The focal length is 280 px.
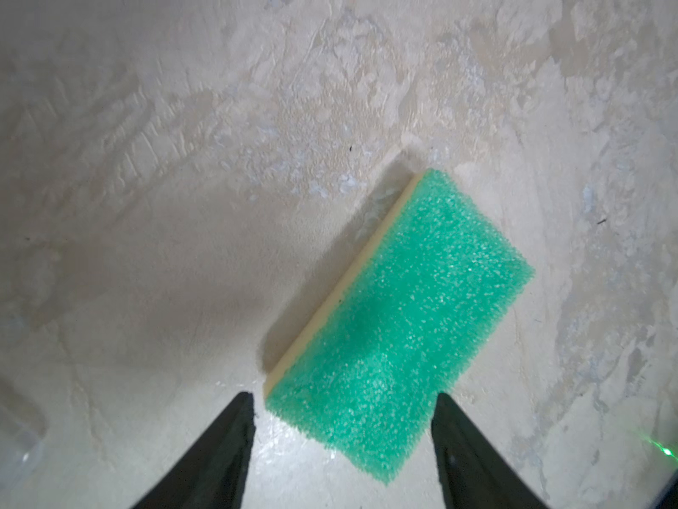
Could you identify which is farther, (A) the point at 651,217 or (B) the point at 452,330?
(A) the point at 651,217

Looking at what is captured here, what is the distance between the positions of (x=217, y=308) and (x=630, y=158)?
24.6cm

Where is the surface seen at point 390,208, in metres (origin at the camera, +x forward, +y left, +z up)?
(0.136, -0.025, 0.021)

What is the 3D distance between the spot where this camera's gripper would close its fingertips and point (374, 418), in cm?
3.3

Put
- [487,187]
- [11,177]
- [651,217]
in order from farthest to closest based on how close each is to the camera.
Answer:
[651,217], [487,187], [11,177]

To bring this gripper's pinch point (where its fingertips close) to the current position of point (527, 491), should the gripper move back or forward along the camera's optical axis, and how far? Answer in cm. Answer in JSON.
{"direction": "back", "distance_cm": 3.8}

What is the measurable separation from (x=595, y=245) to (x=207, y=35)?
228 mm

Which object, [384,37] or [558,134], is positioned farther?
[558,134]

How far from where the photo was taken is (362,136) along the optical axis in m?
0.13

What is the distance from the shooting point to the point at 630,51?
0.520 feet

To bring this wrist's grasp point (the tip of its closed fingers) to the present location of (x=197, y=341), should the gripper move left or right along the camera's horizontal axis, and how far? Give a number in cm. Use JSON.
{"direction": "left", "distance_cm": 6.2}

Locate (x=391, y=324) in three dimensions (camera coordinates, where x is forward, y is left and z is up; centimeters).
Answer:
(12.1, -2.2, -2.8)

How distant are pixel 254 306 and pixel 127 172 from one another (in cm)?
6.8

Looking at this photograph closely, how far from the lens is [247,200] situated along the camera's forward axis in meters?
0.12

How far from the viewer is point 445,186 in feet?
0.41

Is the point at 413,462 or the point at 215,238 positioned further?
the point at 413,462

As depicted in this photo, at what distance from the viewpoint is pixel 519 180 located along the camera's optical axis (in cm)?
15.1

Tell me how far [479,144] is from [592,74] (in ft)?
0.27

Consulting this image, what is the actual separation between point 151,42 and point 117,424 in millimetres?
141

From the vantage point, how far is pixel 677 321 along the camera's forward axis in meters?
0.19

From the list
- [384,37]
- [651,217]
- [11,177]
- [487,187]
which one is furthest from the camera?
[651,217]

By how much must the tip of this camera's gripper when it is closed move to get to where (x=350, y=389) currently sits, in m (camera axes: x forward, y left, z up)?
(0.022, -0.002, -0.004)

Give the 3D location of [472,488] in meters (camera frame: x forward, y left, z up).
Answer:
(0.070, -0.033, -0.054)

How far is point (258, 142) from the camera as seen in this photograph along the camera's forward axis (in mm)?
119

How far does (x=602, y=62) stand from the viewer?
0.508 ft

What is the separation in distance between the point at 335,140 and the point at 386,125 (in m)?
0.03

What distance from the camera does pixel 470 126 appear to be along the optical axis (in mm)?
141
